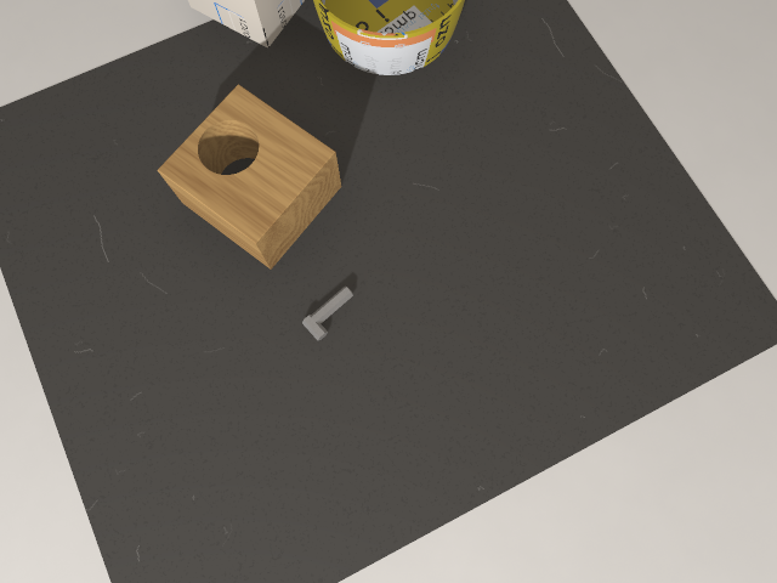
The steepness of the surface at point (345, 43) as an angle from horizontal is 83 degrees.
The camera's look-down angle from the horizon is 74 degrees.
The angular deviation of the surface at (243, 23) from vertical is 0 degrees.
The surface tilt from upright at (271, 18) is 0 degrees.
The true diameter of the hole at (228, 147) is 39 mm.
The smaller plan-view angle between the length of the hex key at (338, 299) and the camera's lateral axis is 42 degrees.
